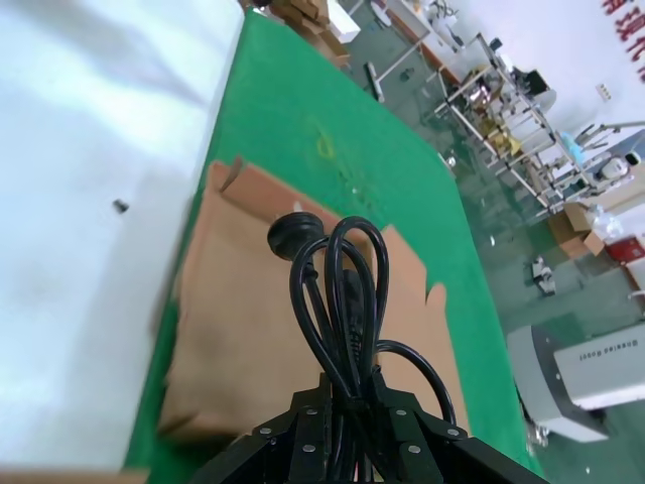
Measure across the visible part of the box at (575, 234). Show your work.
Real size ≈ 63.3 cm
Endpoints: (563, 209), (585, 254)
Apparent size = √((585 − 563)² + (254 − 209)²) = 50 px
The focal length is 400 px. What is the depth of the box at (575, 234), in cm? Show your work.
Depth = focal length × real size / apparent size = 400 × 63.3 / 50 = 506.4 cm
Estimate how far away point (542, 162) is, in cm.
543.9
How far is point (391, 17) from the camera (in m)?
4.90
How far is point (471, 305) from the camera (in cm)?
69.7
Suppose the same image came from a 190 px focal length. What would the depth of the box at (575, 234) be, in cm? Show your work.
Depth = focal length × real size / apparent size = 190 × 63.3 / 50 = 240.5 cm
